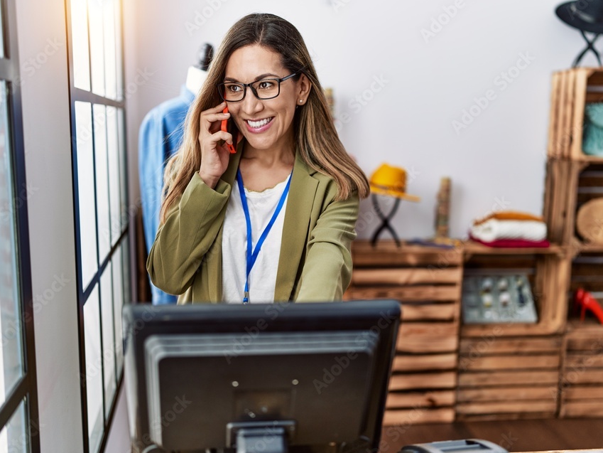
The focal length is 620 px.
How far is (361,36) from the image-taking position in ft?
11.3

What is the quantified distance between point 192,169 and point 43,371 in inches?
23.2

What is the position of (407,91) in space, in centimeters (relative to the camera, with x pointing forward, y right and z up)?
(352, 60, 76)

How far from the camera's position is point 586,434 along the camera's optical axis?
11.0ft

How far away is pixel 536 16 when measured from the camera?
11.6ft

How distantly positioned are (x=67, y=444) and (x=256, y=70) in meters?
1.08

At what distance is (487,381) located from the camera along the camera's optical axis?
3487mm

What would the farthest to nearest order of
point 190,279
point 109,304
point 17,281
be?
point 109,304 → point 190,279 → point 17,281

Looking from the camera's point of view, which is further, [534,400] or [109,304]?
[534,400]

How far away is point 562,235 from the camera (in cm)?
350

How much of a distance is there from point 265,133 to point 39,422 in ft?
2.75

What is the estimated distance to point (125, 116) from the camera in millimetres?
3113

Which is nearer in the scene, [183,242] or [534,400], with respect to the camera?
[183,242]

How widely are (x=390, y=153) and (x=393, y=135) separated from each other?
4.0 inches

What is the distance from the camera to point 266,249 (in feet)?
5.06

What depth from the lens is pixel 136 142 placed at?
329cm

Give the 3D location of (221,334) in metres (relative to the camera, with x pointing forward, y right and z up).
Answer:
(0.87, -0.11, -0.15)

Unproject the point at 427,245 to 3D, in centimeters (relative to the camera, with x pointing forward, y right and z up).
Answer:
(344, 70, -11)

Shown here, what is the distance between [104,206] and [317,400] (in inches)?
68.1

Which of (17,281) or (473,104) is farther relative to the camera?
(473,104)

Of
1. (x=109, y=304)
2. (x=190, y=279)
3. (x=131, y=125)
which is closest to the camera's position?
(x=190, y=279)

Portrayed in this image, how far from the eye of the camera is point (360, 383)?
94 cm

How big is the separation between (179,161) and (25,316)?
0.55 metres
